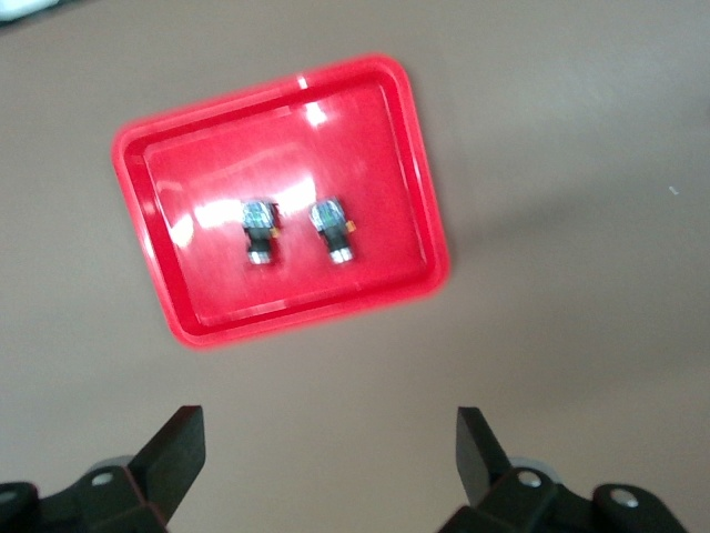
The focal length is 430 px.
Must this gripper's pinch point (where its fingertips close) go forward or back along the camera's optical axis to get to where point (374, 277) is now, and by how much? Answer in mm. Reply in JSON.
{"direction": "forward", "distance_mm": 348}

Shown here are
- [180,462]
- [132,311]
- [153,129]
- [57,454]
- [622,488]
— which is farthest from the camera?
[57,454]

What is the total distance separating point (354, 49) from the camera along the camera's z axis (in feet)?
1.530

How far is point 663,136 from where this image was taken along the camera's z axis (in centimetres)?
47.5

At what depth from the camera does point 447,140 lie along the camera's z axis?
482 millimetres

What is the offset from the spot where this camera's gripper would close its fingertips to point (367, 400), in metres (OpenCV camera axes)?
(0.022, 0.100, 0.378)

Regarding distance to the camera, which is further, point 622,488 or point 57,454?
point 57,454

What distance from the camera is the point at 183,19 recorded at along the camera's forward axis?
465mm

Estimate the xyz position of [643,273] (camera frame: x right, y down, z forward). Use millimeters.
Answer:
(338, 3, 505)

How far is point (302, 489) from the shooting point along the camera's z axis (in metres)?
0.568

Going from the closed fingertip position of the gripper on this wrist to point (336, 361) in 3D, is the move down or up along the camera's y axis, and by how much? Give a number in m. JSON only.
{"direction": "down", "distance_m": 0.049}

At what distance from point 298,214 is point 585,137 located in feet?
1.098

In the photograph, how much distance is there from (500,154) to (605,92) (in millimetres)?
129

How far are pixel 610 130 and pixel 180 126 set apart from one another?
1.556 feet

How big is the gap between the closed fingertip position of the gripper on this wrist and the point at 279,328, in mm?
349

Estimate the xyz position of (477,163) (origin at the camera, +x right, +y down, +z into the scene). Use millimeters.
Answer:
(135, -122, 486)

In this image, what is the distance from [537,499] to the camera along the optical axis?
0.320ft

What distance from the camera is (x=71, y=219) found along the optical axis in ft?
1.667

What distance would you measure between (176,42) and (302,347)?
374mm

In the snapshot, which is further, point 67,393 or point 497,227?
point 67,393

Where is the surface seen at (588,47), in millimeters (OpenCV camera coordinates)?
(248, -242, 460)

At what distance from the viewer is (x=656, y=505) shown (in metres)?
0.095

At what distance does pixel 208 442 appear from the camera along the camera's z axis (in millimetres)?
558

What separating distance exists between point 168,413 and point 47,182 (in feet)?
1.037

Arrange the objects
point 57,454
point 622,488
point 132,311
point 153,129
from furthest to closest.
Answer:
point 57,454
point 132,311
point 153,129
point 622,488

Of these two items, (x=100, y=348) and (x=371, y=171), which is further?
(x=100, y=348)

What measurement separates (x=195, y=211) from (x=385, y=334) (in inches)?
10.60
